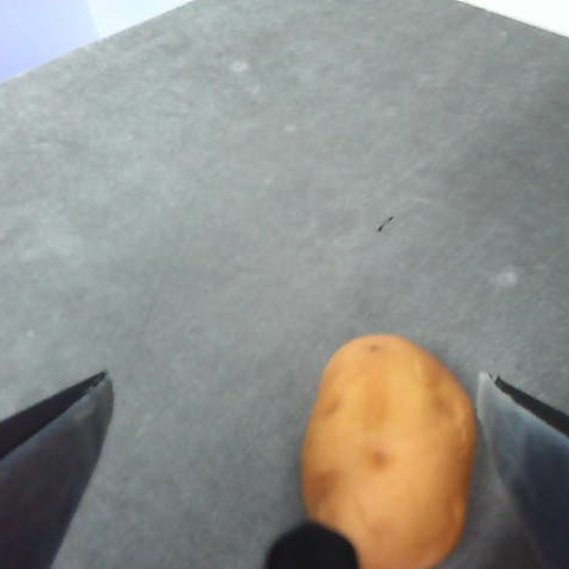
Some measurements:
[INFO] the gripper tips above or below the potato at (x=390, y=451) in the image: Above
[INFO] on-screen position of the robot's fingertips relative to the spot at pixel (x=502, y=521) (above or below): Above
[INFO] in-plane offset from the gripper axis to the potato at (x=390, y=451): Right 3 cm, down 5 cm
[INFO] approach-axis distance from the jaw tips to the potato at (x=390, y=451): 3 cm
